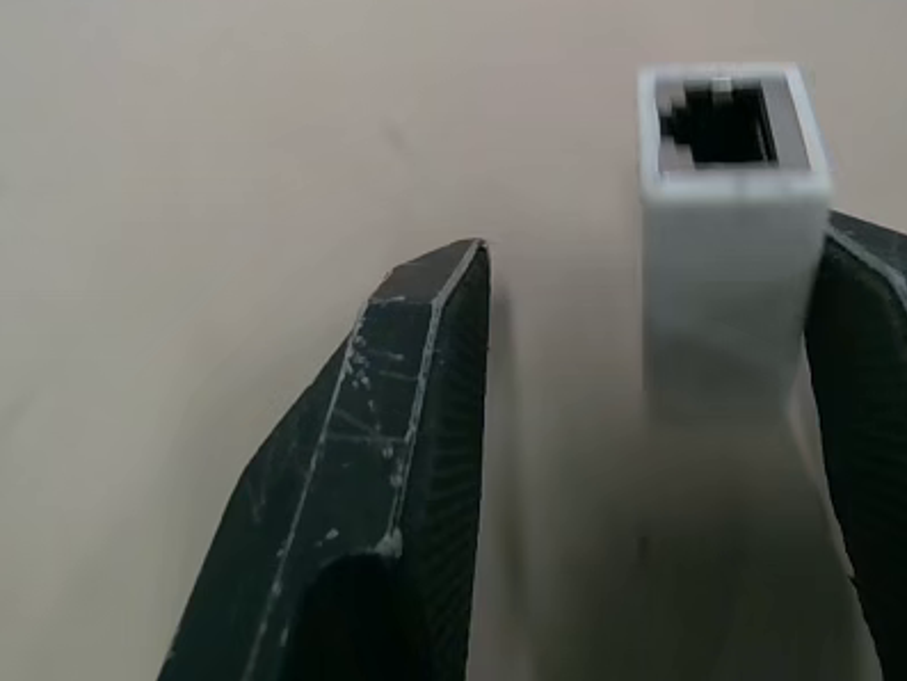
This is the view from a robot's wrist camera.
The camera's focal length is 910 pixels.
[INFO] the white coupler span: 3.8 cm.
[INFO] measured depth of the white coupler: 8.3 cm.
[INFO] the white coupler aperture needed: 1.7 cm.
